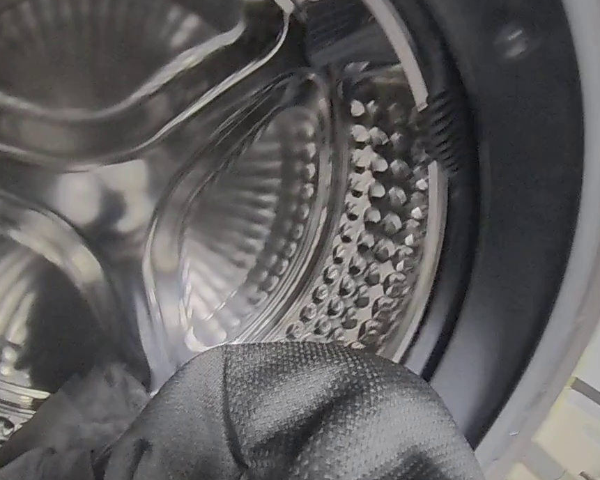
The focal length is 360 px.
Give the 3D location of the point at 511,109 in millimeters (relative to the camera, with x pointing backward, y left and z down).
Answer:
(-115, -74, -47)

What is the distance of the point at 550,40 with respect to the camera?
0.083 meters

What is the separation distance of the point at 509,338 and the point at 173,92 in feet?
1.000

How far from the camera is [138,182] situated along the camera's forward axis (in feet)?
0.960

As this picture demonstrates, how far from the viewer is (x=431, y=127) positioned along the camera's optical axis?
0.147 m

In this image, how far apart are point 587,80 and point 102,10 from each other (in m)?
0.338

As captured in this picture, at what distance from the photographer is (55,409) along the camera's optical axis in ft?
0.771

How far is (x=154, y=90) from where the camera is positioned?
28.5 cm

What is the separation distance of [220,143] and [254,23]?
12.5 centimetres

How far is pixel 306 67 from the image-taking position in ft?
1.175

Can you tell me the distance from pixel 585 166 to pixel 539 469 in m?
0.429

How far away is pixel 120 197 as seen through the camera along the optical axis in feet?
0.948

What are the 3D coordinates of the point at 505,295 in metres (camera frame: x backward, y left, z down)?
(-0.155, -0.096, 0.024)

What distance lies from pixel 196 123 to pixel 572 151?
284mm

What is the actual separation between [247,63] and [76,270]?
24.9cm

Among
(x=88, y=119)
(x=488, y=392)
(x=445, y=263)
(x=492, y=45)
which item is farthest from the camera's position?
(x=88, y=119)

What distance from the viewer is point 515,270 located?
148 mm

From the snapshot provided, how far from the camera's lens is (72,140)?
0.844ft

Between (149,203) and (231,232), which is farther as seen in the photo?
(231,232)

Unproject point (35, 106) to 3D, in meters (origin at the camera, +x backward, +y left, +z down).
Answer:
(-0.239, 0.206, -0.111)

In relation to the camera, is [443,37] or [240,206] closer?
[443,37]

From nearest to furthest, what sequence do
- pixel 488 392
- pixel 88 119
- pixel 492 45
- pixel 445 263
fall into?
pixel 492 45 → pixel 488 392 → pixel 445 263 → pixel 88 119

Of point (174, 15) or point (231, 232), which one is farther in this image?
point (231, 232)
